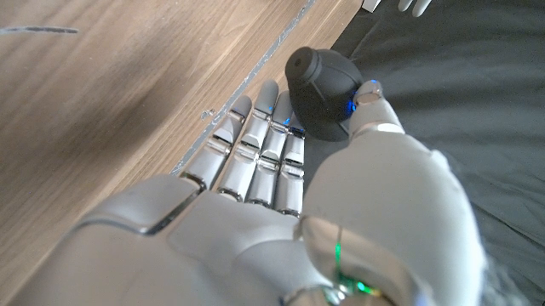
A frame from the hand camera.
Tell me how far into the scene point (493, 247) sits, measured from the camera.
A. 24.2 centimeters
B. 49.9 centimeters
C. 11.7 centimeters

B. 49.9 centimeters

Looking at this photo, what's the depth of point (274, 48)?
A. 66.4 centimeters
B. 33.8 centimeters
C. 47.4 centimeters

B. 33.8 centimeters

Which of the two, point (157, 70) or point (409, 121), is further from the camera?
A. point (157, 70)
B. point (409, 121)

B. point (409, 121)

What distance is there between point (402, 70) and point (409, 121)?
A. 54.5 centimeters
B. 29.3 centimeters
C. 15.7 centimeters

C. 15.7 centimeters

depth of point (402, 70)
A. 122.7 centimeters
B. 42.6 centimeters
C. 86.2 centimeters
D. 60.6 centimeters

D. 60.6 centimeters

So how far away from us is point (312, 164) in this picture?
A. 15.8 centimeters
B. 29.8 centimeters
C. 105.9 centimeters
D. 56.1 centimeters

D. 56.1 centimeters

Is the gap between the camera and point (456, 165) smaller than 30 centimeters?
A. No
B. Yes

A. No

